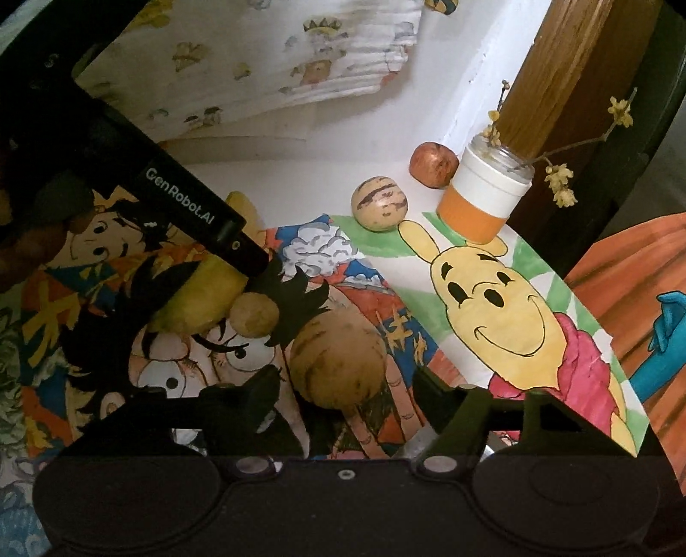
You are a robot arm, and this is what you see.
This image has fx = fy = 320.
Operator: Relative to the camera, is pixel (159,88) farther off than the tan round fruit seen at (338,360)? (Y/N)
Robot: Y
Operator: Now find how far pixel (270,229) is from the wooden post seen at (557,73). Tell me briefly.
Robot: About 15 inches.
